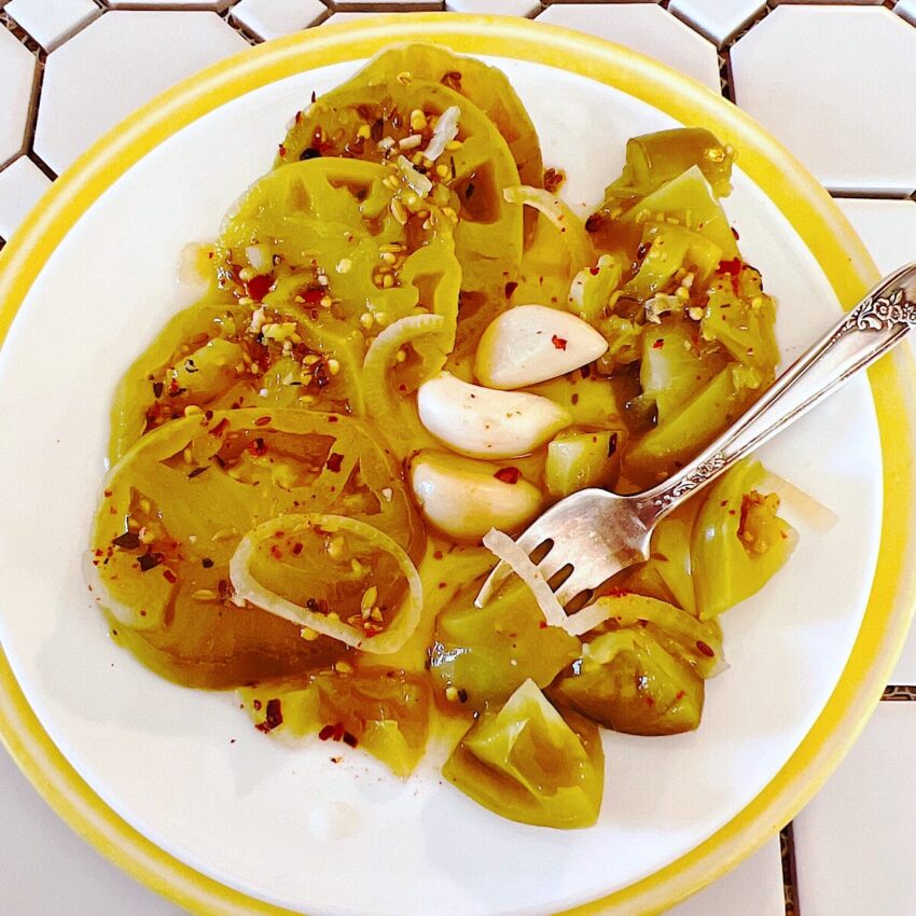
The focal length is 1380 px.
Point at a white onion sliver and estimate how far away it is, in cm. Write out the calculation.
Pixel: (527, 574)
Edge pixels: (490, 528), (566, 624)
Span in pixels = sqrt((566 - 490)^2 + (624 - 528)^2) = 122 px
Physical span ≈ 2.8 cm
Depth = focal length * physical span / span in pixels = 1380 * 2.8 / 122 = 31.7 cm
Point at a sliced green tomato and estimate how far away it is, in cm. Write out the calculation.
Pixel: (210, 523)
Edge pixels: (116, 626), (365, 426)
Span in pixels = sqrt((365 - 116)^2 + (626 - 426)^2) = 319 px
Physical span ≈ 7.3 cm
Depth = focal length * physical span / span in pixels = 1380 * 7.3 / 319 = 31.6 cm
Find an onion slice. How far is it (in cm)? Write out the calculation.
Pixel: (320, 620)
Edge pixels: (236, 549), (419, 618)
Span in pixels = sqrt((419 - 236)^2 + (618 - 549)^2) = 196 px
Physical span ≈ 4.4 cm
Depth = focal length * physical span / span in pixels = 1380 * 4.4 / 196 = 31.0 cm
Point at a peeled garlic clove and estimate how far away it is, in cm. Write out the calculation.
Pixel: (487, 417)
Edge pixels: (417, 406), (568, 425)
Span in pixels = sqrt((568 - 417)^2 + (425 - 406)^2) = 152 px
Physical span ≈ 3.6 cm
Depth = focal length * physical span / span in pixels = 1380 * 3.6 / 152 = 32.7 cm
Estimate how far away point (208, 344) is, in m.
0.33
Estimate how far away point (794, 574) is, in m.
0.32
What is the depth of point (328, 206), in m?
0.34
